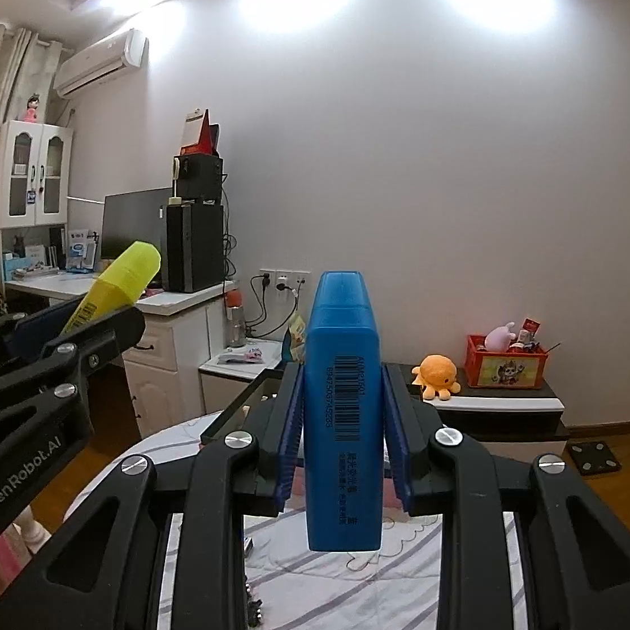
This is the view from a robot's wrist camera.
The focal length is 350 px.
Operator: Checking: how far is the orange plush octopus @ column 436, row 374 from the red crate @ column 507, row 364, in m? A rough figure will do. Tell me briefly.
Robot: ~0.3 metres
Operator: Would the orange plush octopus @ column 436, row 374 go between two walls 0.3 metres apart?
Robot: yes
